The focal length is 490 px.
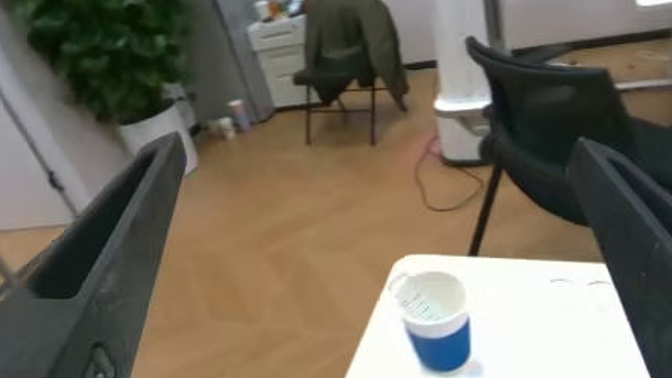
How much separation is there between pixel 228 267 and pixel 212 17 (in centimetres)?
170.1

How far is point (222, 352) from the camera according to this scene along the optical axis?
1630 mm

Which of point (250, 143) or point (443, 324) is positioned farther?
point (250, 143)

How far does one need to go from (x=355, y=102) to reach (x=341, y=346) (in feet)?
6.473

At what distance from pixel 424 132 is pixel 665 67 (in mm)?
1290

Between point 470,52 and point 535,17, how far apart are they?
2.229 meters

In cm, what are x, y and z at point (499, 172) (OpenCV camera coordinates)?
(48.6, -5.0, 145.8)

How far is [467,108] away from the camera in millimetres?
2035

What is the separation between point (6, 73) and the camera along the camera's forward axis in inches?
91.73

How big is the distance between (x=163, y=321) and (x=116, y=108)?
1288 mm

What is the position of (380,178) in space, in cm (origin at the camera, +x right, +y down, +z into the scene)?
(21.1, -5.1, 230.7)

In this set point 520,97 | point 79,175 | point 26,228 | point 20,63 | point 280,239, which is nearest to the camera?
point 520,97

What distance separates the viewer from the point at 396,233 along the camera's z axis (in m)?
1.923

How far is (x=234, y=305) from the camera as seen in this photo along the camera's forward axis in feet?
5.956

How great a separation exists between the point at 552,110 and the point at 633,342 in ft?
1.951

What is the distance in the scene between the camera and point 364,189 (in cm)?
226.5

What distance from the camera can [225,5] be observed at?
2.984m

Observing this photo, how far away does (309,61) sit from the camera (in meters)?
2.746

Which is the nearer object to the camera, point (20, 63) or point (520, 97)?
point (520, 97)

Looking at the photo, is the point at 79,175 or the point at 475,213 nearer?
the point at 475,213

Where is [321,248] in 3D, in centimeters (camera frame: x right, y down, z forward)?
(-5.7, 23.5, 197.6)

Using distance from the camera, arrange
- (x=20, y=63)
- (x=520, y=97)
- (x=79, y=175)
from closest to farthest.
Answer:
(x=520, y=97) < (x=20, y=63) < (x=79, y=175)

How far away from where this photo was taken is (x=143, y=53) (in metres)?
2.441
